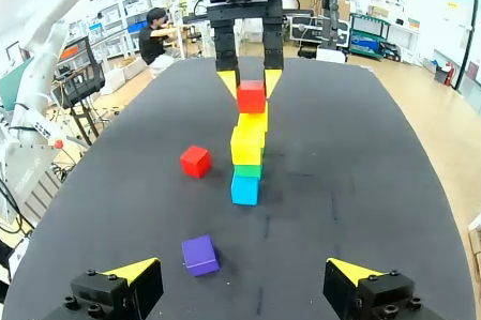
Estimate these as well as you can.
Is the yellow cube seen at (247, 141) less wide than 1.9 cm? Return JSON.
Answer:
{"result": false}
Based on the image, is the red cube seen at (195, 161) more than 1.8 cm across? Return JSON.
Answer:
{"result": true}
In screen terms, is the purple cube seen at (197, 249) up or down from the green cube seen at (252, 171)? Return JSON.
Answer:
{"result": "down"}
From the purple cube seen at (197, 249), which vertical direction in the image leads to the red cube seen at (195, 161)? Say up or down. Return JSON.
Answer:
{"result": "up"}
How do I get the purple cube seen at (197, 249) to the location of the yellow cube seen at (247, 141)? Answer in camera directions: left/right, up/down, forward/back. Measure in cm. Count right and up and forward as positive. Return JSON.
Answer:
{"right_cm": 4.9, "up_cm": 10.7, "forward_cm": 1.3}
